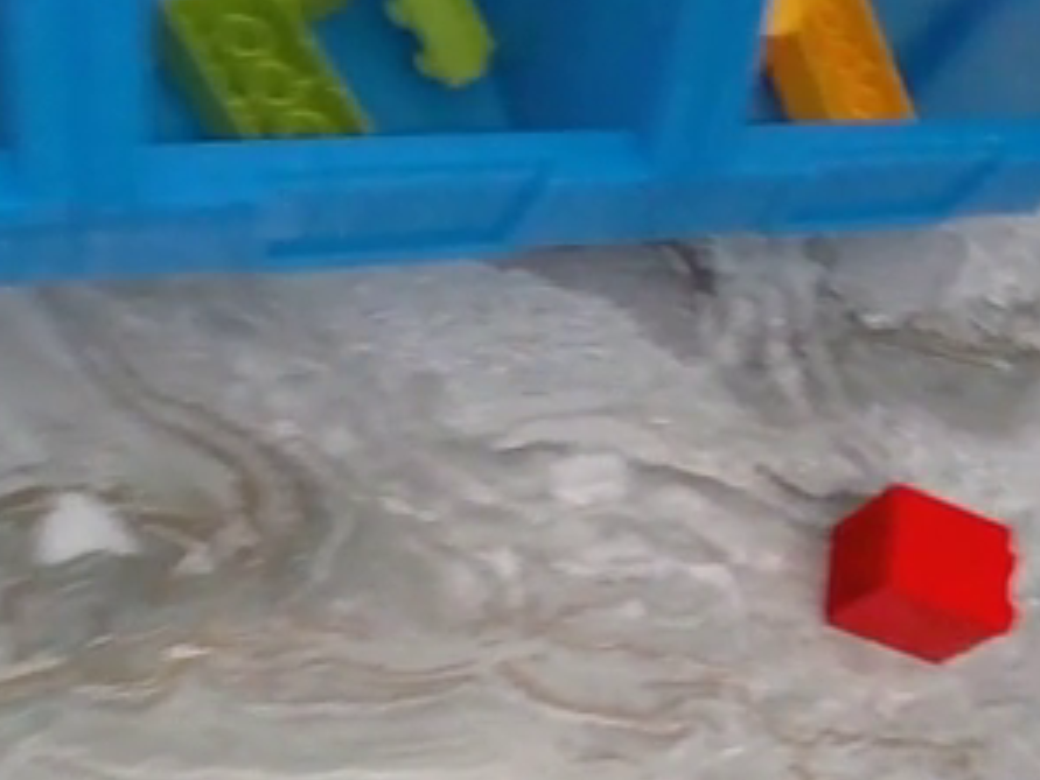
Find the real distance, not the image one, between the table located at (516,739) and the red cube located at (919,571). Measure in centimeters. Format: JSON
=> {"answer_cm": 11.4}
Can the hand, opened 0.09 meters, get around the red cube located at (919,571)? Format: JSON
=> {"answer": true}
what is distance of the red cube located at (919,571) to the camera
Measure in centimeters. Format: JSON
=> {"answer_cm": 35.6}
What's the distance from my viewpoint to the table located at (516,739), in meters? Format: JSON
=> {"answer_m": 0.334}
